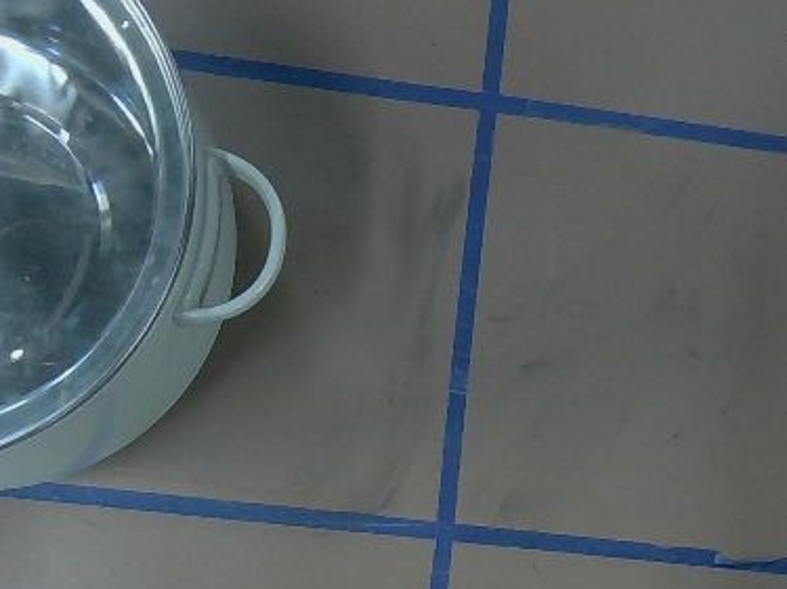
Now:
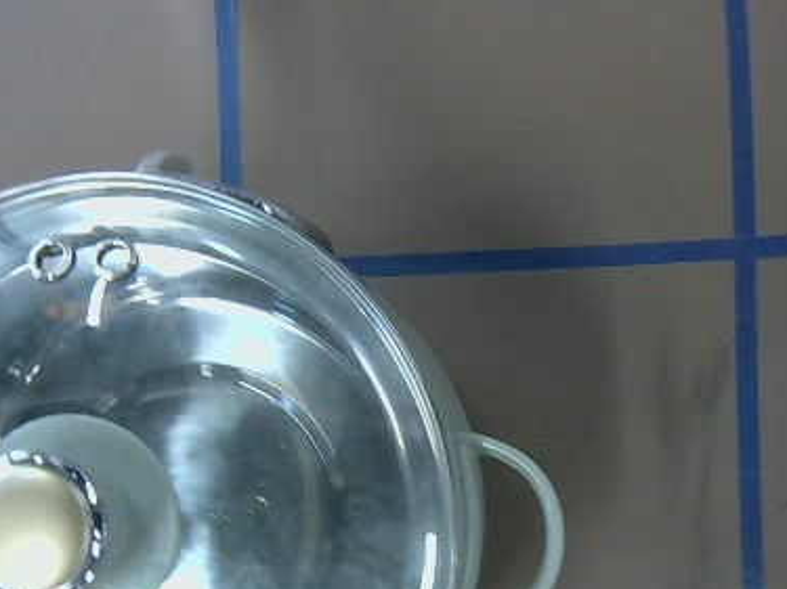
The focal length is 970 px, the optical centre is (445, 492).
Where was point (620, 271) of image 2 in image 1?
[384, 101]
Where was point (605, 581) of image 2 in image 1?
[336, 361]
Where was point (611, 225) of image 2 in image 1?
[382, 61]
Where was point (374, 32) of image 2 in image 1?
out of view
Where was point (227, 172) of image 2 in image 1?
out of view
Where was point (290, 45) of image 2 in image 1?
out of view
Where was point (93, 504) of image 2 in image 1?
out of view
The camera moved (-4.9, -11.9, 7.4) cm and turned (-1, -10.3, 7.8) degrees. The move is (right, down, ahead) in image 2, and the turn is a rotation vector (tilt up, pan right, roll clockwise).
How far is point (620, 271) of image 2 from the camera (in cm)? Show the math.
Same point in image 1: (384, 101)
Lens distortion: small
Corrected for the turn = (384, 101) rotated by (1, 10.3, -7.8) degrees = (504, 81)
Shift in y = 81 - 271 = -190 px
Pixels from centre = 81 - 492 = -411 px
Depth = (focal length * move down - pixels from centre * move ahead) / shift = (970 * (-11.9) - (-411) * 7.4) / (-190) = (-11543 - (-3041.4)) / (-190) = -8501.6 / (-190) = 44.7 cm
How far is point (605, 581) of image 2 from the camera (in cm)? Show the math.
Same point in image 1: (336, 361)
Lens distortion: small
Corrected for the turn = (336, 361) rotated by (1, 10.3, -7.8) degrees = (492, 349)
Shift in y = 349 - 581 = -232 px
Pixels from centre = 349 - 492 = -143 px
Depth = (focal length * move down - pixels from centre * move ahead) / shift = (970 * (-11.9) - (-143) * 7.4) / (-232) = (-11543 - (-1058.2)) / (-232) = -10484.8 / (-232) = 45.2 cm
